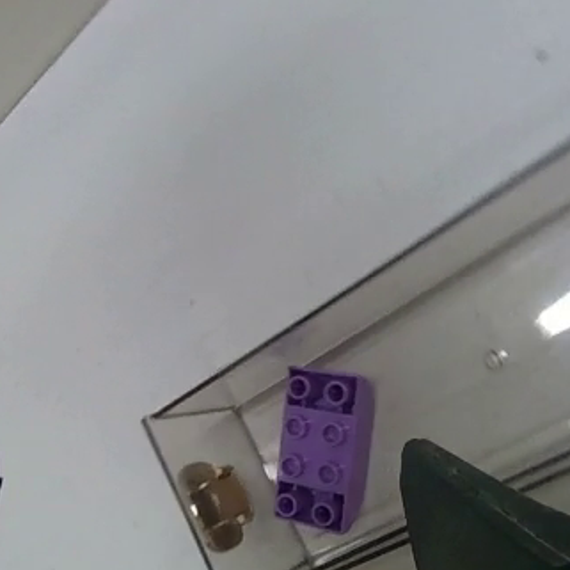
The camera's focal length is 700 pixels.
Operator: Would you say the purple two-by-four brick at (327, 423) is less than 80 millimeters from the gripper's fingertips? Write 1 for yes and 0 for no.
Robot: 0
